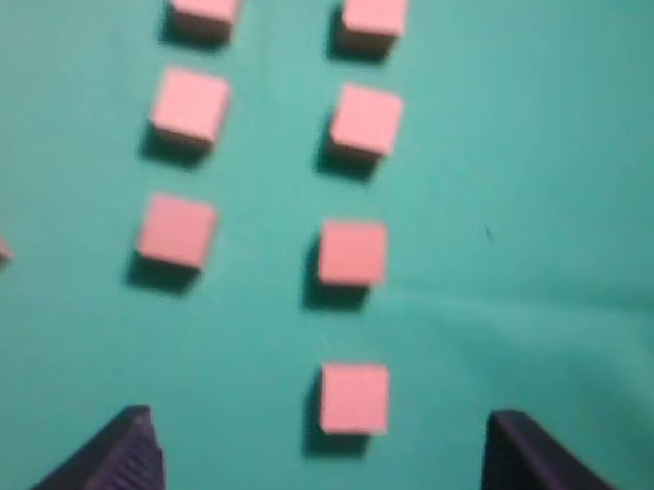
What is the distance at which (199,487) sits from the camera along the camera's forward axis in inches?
13.63

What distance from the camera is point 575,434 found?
37.3 cm

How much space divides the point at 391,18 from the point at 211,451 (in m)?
0.233

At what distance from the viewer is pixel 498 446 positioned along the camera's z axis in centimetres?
10.9

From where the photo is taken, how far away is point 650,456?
0.376 metres

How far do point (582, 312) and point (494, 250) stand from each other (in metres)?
0.057

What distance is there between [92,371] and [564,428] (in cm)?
23.8

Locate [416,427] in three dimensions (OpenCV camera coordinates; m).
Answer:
(0.045, 0.092, 0.363)

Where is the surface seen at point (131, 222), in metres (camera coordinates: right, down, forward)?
(-0.097, -0.011, 0.359)

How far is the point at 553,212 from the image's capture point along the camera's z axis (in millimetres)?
390

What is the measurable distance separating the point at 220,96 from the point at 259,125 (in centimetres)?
2.9

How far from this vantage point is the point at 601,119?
1.322 ft

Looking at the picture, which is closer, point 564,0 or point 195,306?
point 195,306

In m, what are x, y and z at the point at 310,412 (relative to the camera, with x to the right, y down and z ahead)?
(-0.008, 0.083, 0.357)

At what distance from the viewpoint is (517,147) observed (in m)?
0.394

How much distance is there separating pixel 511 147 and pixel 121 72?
21.0 centimetres

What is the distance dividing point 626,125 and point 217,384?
0.263 m

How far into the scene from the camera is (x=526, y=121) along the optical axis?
0.397 metres

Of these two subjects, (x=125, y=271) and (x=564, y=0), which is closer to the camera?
(x=125, y=271)

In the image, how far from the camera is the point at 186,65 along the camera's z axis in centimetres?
37.5
